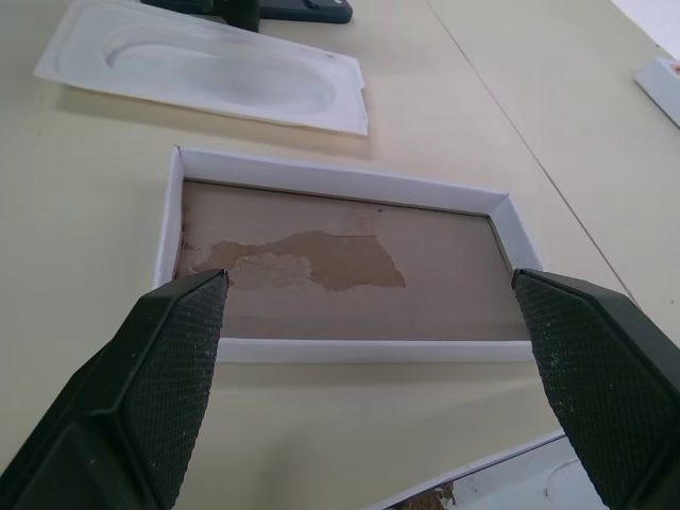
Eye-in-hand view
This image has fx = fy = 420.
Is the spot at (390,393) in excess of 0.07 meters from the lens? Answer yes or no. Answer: yes
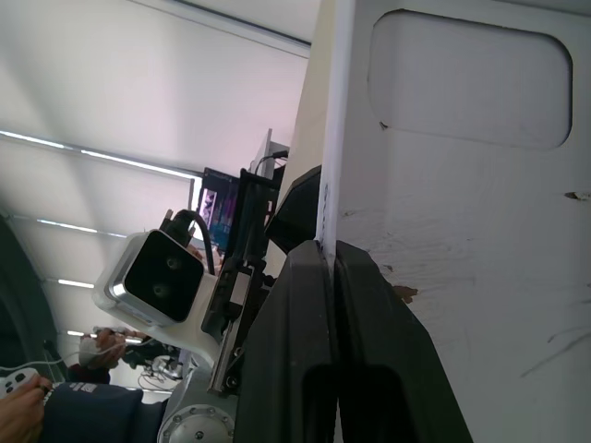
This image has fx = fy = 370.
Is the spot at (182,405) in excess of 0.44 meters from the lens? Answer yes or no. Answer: no
